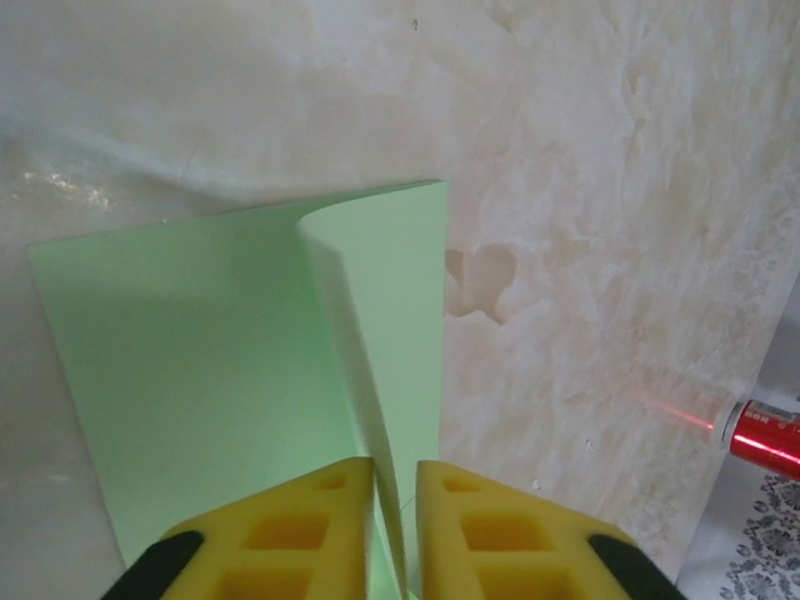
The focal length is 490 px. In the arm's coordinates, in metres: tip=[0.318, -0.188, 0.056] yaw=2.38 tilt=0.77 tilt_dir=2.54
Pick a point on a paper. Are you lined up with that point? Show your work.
Paper: at (218, 365)
Where the gripper would land if lowered vertically: (282, 402)
Gap right in the picture ≈ -0.014 m
Gap up in the picture ≈ 0.015 m
Picture right, in the arm's axes = (cos(yaw), sin(yaw)) = (cos(2.38), sin(2.38)) = (-0.724, 0.690)
Picture up, in the arm's axes = (-sin(yaw), cos(yaw)) = (-0.690, -0.724)
Move = gap right · picture right + gap up · picture up = -0.014 · (-0.724, 0.690) + 0.015 · (-0.690, -0.724) = (0.000, -0.021) m
New position = tip + move = (0.318, -0.188) + (0.000, -0.021) = (0.318, -0.209) m
Distance to move = √(0.000² + (-0.021)²) = 0.021 m
Lined up (within 0.02 m)? 0.021 ≥ 0.02, so no
